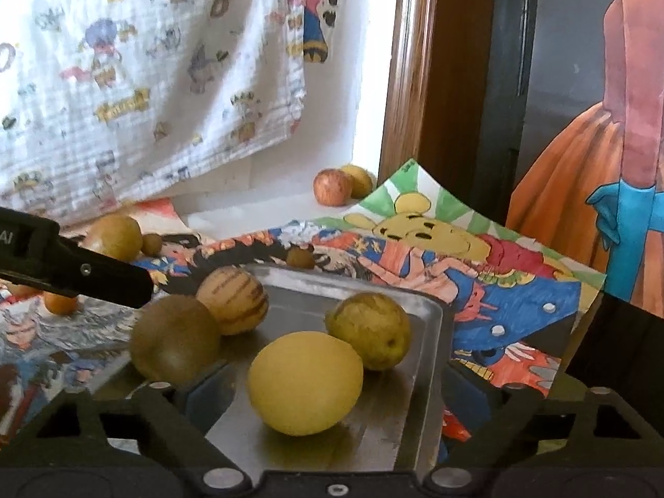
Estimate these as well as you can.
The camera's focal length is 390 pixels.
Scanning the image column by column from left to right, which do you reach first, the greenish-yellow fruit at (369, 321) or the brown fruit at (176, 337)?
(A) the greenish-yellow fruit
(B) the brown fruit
B
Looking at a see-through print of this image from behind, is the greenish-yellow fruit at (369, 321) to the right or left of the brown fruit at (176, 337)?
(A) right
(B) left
B
